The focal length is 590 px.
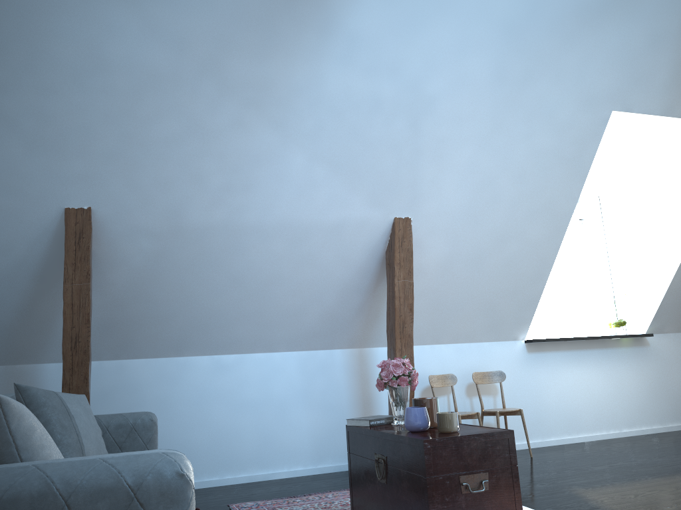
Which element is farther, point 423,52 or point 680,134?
point 680,134

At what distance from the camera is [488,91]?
4.08 meters

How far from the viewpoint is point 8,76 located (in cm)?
320

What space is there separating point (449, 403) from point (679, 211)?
287 centimetres

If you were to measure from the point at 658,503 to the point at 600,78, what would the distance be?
2.87 m

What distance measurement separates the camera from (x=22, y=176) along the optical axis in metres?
3.47

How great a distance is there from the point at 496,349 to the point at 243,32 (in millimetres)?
3485

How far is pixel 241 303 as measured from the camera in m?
4.35

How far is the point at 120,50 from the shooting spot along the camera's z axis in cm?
330

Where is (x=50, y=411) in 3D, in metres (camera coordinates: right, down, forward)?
(-1.39, 0.75, 2.82)

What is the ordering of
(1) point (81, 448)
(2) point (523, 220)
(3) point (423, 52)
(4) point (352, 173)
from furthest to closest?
(2) point (523, 220), (4) point (352, 173), (3) point (423, 52), (1) point (81, 448)

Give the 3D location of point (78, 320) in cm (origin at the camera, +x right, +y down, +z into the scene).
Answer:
(-161, 40, 363)

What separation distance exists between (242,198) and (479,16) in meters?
1.95

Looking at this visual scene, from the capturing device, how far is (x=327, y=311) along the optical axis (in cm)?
462

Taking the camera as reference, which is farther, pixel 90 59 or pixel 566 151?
pixel 566 151

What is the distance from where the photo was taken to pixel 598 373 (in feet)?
18.5

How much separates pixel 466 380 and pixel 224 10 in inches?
140

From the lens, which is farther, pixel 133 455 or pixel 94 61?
pixel 94 61

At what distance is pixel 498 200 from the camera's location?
4570 mm

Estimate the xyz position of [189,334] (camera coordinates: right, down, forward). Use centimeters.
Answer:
(-111, 59, 435)

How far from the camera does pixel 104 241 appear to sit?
12.5 ft

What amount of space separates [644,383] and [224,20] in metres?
5.10

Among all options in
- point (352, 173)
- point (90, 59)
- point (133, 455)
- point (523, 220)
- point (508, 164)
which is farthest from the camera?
point (523, 220)
